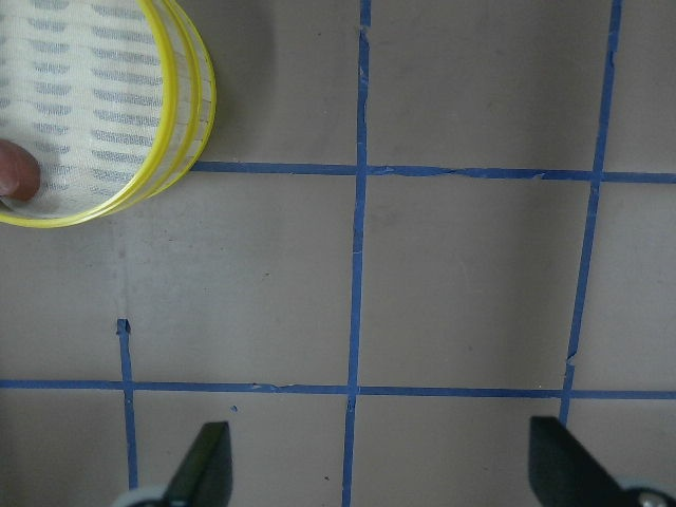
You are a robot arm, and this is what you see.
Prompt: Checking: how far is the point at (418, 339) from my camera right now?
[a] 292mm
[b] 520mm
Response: b

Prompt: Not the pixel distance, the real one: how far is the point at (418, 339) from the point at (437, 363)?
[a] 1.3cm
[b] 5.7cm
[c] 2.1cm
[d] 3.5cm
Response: d

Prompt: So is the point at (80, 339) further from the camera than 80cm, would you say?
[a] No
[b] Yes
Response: a

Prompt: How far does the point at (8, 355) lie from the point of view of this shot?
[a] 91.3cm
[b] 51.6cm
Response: b

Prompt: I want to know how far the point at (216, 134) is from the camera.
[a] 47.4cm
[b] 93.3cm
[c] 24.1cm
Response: a

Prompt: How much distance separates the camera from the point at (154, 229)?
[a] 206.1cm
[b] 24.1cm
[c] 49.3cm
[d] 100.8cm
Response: c

